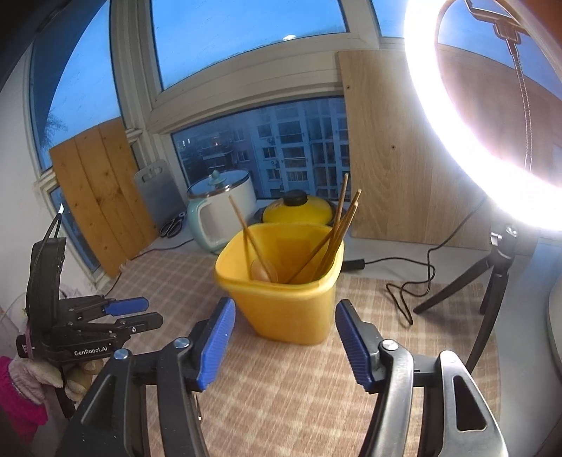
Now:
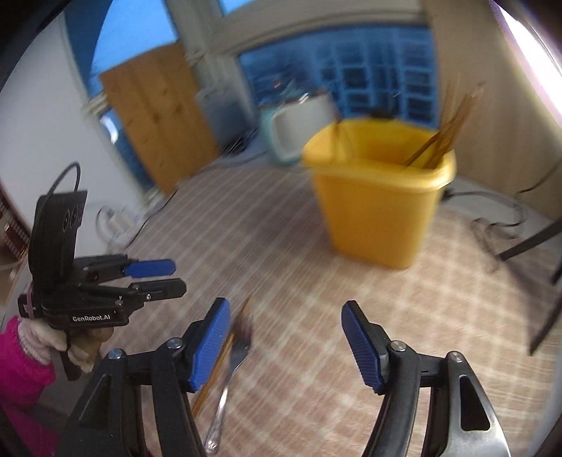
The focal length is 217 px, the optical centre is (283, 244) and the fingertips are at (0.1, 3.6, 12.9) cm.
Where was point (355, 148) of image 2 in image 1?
[263, 250]
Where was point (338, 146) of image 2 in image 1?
[249, 247]
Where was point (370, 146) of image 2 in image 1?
[278, 243]
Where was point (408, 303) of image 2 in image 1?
[325, 371]
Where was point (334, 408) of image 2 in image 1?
out of view
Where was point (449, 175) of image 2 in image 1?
[337, 276]
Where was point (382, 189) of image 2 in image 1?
[279, 298]
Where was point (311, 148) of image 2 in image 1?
[224, 260]
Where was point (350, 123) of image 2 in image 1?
[259, 226]
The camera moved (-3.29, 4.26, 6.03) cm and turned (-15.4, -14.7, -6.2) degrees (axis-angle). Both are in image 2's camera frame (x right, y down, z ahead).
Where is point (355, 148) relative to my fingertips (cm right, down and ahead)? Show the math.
Same point in image 1: (263, 250)
Lens distortion: too large to triangulate
Depth ≈ 24.2 cm
Right of the camera ≈ 9.1 cm
Down from the camera ≈ -12.0 cm
Offset = (right, down, depth) − fingertips = (9.1, -12.0, 24.2) − (0.1, 3.6, 12.9) = (9.0, -15.6, 11.3) cm
Is that point where the fingertips would close? no
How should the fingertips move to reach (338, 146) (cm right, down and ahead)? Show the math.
Same point in image 1: (249, 247)
Lens distortion: too large to triangulate
Depth ≈ 23.7 cm
Right of the camera ≈ 6.7 cm
Down from the camera ≈ -11.9 cm
Offset = (right, down, depth) − fingertips = (6.7, -11.9, 23.7) − (0.1, 3.6, 12.9) = (6.6, -15.5, 10.8) cm
Is that point where the fingertips would close? no
